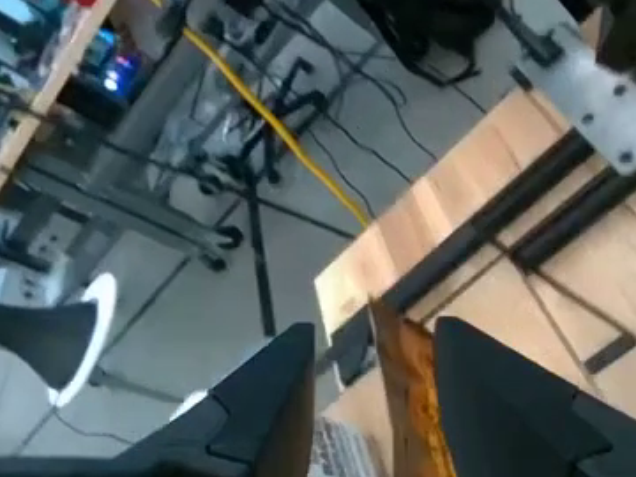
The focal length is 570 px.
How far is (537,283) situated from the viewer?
438 mm

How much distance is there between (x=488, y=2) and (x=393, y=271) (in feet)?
5.184

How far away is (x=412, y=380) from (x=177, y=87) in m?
2.083

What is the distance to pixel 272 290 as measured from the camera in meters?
2.244

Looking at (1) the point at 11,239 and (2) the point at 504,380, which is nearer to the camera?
(2) the point at 504,380

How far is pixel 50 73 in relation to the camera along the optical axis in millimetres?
1860

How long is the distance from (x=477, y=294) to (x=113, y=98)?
86.82 inches

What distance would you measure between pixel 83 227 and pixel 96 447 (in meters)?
1.266

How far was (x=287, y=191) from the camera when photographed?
2.487 metres

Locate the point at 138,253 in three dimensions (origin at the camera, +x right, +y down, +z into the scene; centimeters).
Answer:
(-114.2, 9.6, 368.1)

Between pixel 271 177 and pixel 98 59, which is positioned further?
pixel 271 177

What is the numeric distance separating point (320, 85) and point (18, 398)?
3311 millimetres

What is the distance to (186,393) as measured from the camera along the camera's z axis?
7.943 ft

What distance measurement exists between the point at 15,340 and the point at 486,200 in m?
1.432

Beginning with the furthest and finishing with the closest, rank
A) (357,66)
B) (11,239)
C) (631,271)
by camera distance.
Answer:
(11,239) > (357,66) > (631,271)

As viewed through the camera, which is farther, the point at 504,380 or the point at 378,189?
the point at 378,189

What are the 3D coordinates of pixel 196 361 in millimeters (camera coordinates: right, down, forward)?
(-520, 530, 2476)

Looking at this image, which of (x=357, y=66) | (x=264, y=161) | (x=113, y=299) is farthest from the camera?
(x=264, y=161)

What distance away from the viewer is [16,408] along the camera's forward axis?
13.522ft

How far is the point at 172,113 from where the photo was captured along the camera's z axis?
7.362 ft

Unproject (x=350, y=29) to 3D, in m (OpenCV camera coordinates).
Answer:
(0.138, -0.867, 2.375)

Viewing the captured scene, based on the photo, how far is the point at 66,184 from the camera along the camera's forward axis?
2.286 meters

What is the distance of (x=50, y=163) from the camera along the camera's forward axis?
2244 mm
